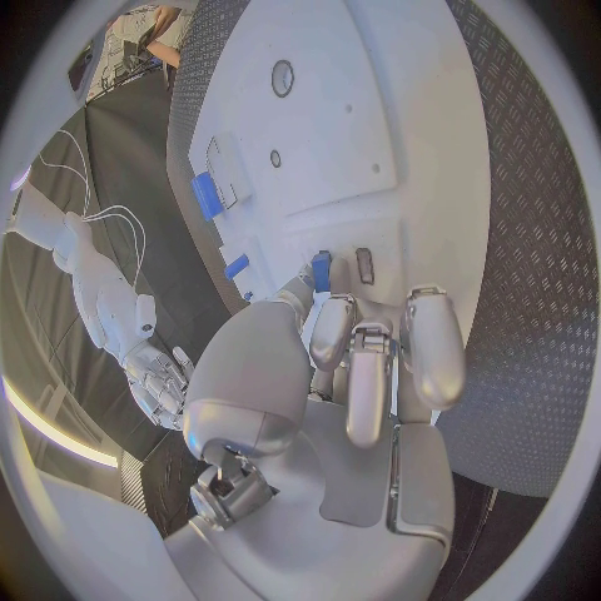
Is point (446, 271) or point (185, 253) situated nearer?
point (446, 271)

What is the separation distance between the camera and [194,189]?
205mm

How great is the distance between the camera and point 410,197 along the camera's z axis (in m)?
0.08

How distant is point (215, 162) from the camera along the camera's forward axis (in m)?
0.15

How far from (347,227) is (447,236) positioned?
0.07 metres

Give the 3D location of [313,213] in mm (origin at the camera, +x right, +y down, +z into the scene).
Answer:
(9, -57, 129)

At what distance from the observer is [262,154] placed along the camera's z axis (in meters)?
0.13

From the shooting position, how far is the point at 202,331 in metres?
1.03

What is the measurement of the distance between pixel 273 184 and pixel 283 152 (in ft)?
0.10

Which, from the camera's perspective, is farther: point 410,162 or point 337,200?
point 337,200

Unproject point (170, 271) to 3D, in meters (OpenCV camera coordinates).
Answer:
(-0.772, -0.149, 0.814)

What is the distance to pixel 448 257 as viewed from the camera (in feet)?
0.25

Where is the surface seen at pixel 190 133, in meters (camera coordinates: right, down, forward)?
(-0.198, -0.241, 0.205)

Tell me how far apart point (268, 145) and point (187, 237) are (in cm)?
99.4

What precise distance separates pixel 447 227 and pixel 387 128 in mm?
54

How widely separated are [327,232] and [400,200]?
57 millimetres

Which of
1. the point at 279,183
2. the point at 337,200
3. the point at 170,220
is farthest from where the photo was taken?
the point at 170,220

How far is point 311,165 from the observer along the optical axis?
0.10m

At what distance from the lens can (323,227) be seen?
0.12m

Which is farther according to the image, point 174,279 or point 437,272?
point 174,279

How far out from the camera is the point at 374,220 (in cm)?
9.5

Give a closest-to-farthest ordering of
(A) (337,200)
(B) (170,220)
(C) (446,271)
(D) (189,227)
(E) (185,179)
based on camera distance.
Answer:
(C) (446,271) < (A) (337,200) < (E) (185,179) < (D) (189,227) < (B) (170,220)

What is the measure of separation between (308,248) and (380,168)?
84 mm
